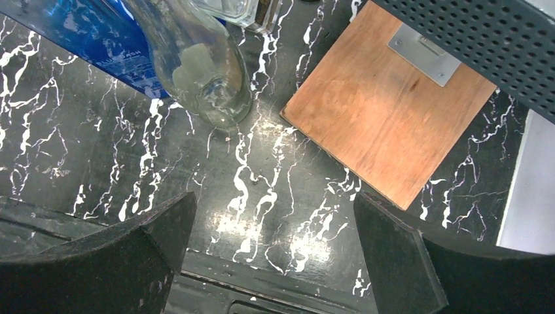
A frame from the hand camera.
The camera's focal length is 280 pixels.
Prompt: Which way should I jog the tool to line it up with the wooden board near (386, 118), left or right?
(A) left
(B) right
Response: (B)

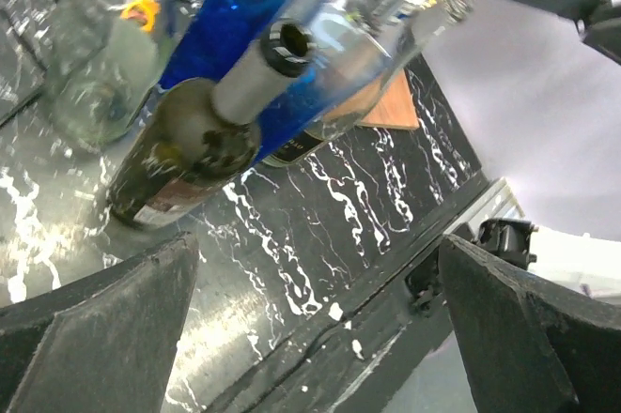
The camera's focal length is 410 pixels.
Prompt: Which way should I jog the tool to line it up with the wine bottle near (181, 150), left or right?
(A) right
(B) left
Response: (B)

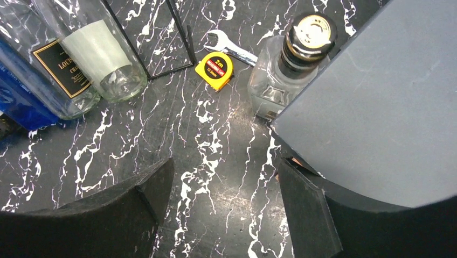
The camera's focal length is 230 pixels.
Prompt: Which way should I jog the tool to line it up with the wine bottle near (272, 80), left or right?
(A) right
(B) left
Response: (A)

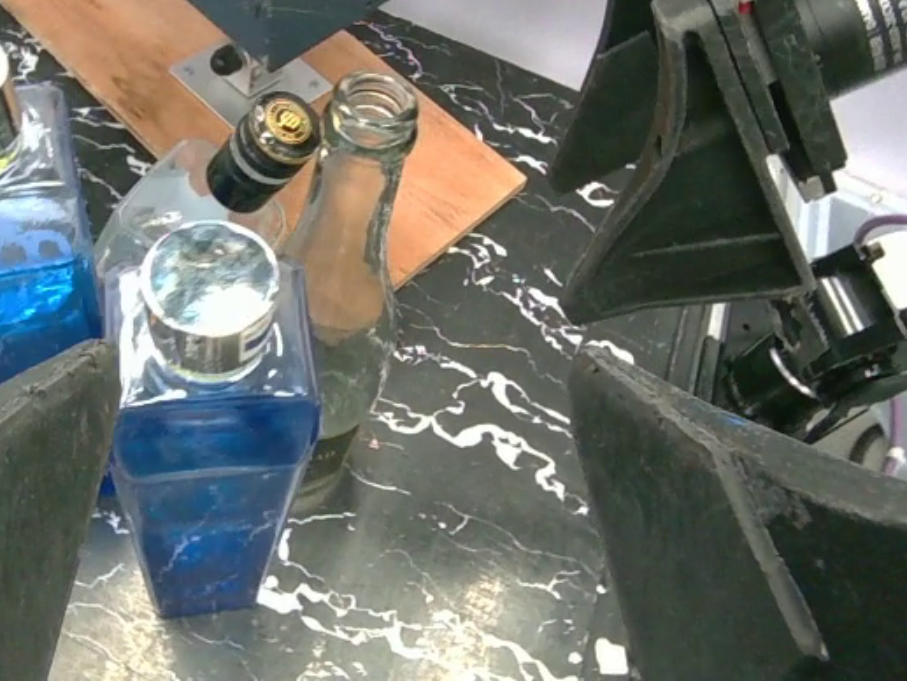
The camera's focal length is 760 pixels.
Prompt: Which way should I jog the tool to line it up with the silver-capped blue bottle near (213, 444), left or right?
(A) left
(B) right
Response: (A)

